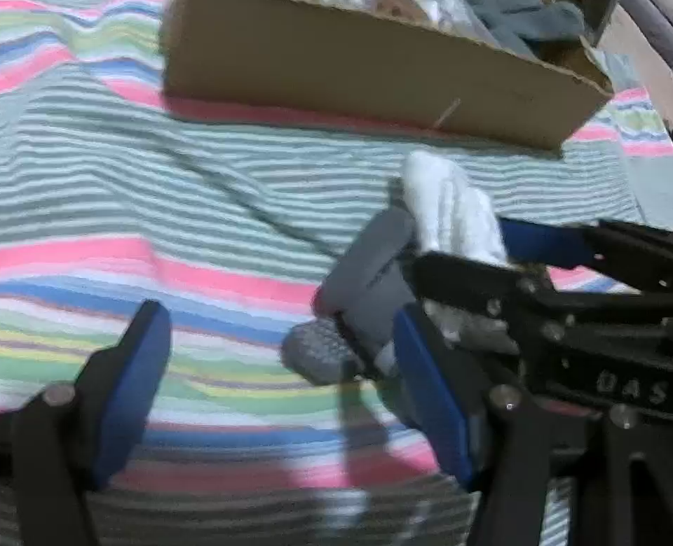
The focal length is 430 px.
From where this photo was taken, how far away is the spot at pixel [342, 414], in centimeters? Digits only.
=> 14.3
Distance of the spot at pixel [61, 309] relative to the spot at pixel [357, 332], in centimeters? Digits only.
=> 9.9
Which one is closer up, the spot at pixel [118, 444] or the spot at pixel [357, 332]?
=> spot at pixel [118, 444]
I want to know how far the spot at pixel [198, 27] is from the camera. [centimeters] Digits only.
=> 13.5
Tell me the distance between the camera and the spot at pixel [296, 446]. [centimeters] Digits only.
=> 12.2
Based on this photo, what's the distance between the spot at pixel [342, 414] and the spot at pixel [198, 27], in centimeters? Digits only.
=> 15.0
